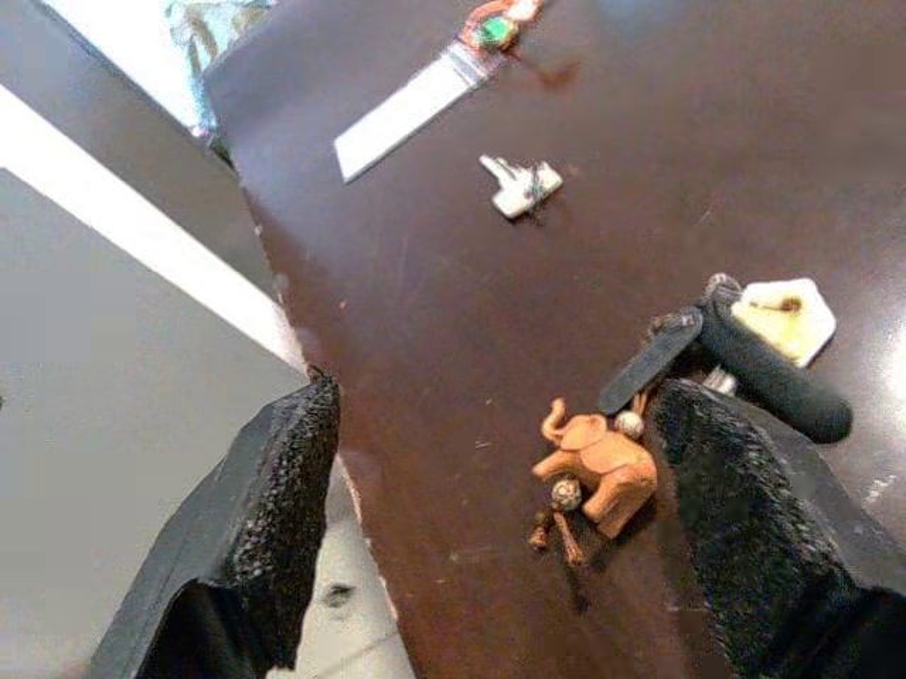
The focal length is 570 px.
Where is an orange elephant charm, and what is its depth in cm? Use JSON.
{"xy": [609, 463], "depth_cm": 13.6}
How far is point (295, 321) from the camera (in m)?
0.265
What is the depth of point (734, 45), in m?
0.200
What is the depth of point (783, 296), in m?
0.138
